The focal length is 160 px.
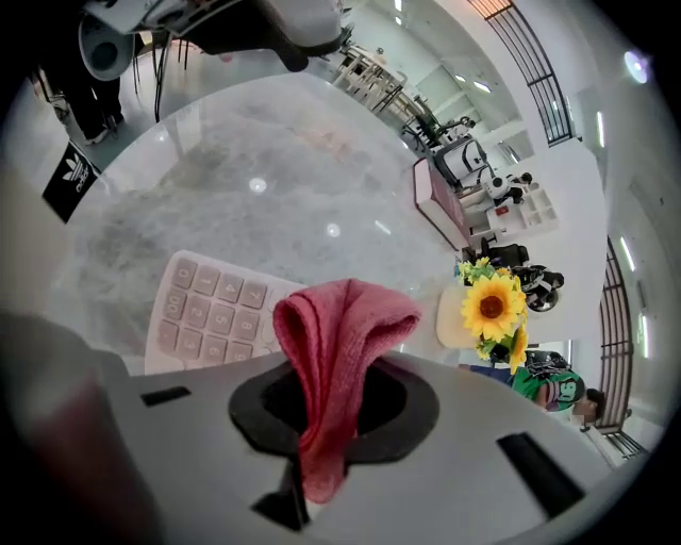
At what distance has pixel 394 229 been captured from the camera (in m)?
0.247

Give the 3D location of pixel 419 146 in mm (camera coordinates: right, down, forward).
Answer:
(1588, -2388, 2552)

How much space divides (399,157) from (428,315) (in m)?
0.358

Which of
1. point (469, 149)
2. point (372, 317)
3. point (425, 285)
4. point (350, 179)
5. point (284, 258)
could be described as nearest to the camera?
point (372, 317)

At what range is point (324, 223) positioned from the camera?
178mm

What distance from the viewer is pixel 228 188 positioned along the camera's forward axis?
0.127 m

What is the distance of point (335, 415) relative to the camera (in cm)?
6.3

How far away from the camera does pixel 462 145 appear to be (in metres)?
2.233

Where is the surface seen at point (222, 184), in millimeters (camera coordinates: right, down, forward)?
(-112, -79, 124)

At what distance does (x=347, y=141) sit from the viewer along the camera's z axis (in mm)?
236

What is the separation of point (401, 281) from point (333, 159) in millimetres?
207

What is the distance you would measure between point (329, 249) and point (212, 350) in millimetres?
140

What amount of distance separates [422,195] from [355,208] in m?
0.185

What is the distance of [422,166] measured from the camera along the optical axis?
32.3 centimetres

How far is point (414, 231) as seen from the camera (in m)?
0.282

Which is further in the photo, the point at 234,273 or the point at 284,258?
the point at 284,258

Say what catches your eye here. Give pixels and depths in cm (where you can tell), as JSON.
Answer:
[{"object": "grey worktop", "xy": [212, 180], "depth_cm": 11.9}, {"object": "calculator", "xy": [208, 314], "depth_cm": 9.0}, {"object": "red cloth", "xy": [341, 330]}]

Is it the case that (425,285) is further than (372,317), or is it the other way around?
(425,285)
